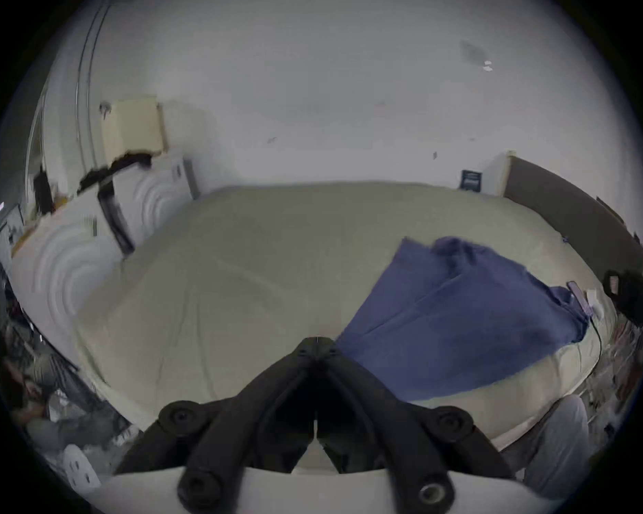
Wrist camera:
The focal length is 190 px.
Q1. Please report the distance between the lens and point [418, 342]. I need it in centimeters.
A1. 24.7 cm

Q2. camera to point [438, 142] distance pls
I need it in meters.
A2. 0.887 m

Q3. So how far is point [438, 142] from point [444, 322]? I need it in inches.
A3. 43.9 in

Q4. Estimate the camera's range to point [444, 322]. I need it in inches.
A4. 10.5 in

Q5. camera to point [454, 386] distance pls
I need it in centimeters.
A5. 18.4 cm

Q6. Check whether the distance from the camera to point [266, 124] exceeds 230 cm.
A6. no

